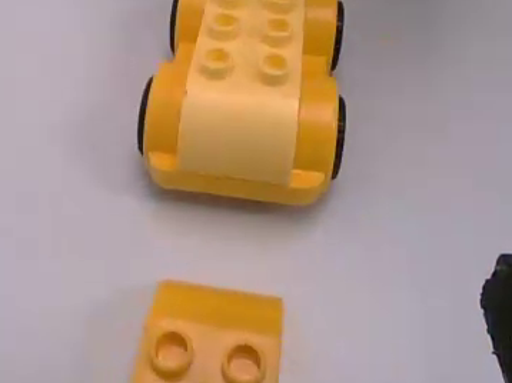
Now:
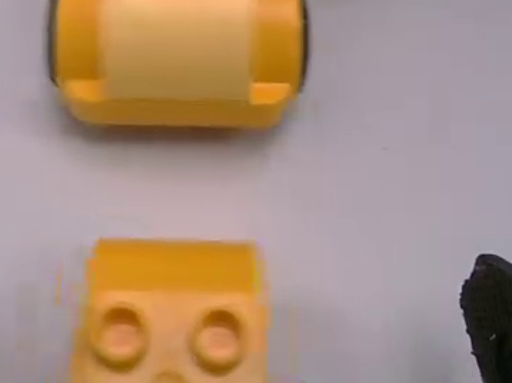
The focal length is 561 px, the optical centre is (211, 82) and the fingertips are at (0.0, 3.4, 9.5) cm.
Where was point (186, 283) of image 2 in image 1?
[224, 321]
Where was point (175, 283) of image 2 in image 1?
[215, 320]
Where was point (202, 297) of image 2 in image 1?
[235, 333]
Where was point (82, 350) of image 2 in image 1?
[141, 361]
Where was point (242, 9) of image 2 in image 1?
[290, 112]
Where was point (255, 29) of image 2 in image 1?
[298, 128]
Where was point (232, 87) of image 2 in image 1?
[275, 172]
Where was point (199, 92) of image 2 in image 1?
[250, 173]
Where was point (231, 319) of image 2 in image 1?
[255, 353]
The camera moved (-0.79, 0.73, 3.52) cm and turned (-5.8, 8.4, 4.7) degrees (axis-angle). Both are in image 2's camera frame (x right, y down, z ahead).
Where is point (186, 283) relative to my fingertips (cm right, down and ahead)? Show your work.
Same point in image 1: (224, 321)
Lens distortion: small
With the camera's turn undone = (224, 321) rotated by (5.8, -8.4, -4.7) degrees = (159, 259)
Parallax in x = 159 − 186 = -27 px
Pixels from centre = 159 − 211 = -52 px
Depth = (focal length × move right − pixels from centre × move ahead) ÷ parallax = (561 × (-0.79) − (-52) × 3.52) ÷ (-27) = (-443.19 − (-183.04)) ÷ (-27) = -260.15 ÷ (-27) = 9.6 cm
Right of the camera = (x − centre x) × depth ÷ focal length = (186 − 211) × 9.6 ÷ 561 = -0.4 cm
Down from the camera = (y − centre y) × depth ÷ focal length = (283 − 82) × 9.6 ÷ 561 = 3.4 cm
Offset = (right, down, depth) − fingertips = (-0.4, 3.4, 9.6) − (0.0, 3.4, 9.5) = (-0.4, 0.0, 0.1) cm
Between the fingers? yes
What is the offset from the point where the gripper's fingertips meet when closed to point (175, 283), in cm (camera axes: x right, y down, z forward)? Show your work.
Same point in image 1: (215, 320)
Lens distortion: small
With the camera's turn undone = (215, 320) rotated by (5.8, -8.4, -4.7) degrees = (150, 259)
Parallax in x = 150 − 175 = -25 px
Pixels from centre = 150 − 211 = -61 px
Depth = (focal length × move right − pixels from centre × move ahead) ÷ parallax = (561 × (-0.79) − (-61) × 3.52) ÷ (-25) = (-443.19 − (-214.72)) ÷ (-25) = -228.47 ÷ (-25) = 9.1 cm
Right of the camera = (x − centre x) × depth ÷ focal length = (175 − 211) × 9.1 ÷ 561 = -0.6 cm
Down from the camera = (y − centre y) × depth ÷ focal length = (283 − 82) × 9.1 ÷ 561 = 3.3 cm
Offset = (right, down, depth) − fingertips = (-0.6, 3.3, 9.1) − (0.0, 3.4, 9.5) = (-0.6, -0.1, -0.4) cm
Between the fingers? yes
